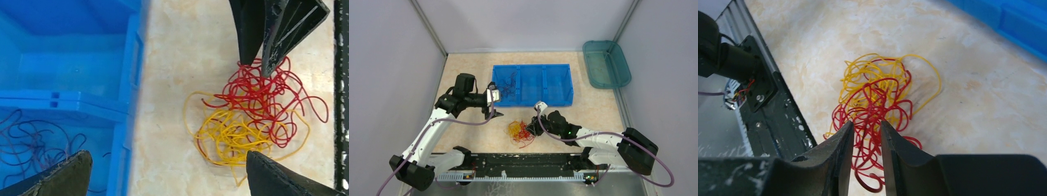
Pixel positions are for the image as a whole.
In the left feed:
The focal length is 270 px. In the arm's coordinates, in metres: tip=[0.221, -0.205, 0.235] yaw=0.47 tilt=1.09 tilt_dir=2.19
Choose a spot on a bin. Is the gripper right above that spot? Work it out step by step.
Bin: pixel (127, 118)
Going straight down, the gripper lands at: (214, 170)
Error right in the picture ≈ -0.100 m
Error up in the picture ≈ 0.064 m
Picture right, in the arm's axes = (cos(yaw), sin(yaw)) = (cos(0.47), sin(0.47)) = (0.892, 0.453)
Picture up, in the arm's axes = (-sin(yaw), cos(yaw)) = (-0.453, 0.892)
Move = error right × picture right + error up × picture up = -0.100 × (0.892, 0.453) + 0.064 × (-0.453, 0.892) = (-0.118, 0.012) m
Goal = tip + move = (0.221, -0.205) + (-0.118, 0.012) = (0.103, -0.193) m
Distance to move = √((-0.118)² + 0.012²) = 0.119 m
Lined up (within 0.02 m)? 0.119 ≥ 0.02, so no
